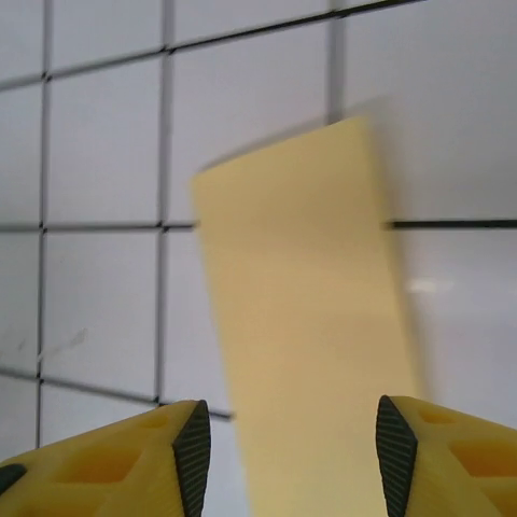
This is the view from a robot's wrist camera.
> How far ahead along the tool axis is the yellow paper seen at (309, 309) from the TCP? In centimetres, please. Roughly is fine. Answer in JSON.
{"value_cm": 11}
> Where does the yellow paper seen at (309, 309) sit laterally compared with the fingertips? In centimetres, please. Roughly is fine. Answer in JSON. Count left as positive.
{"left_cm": -1}
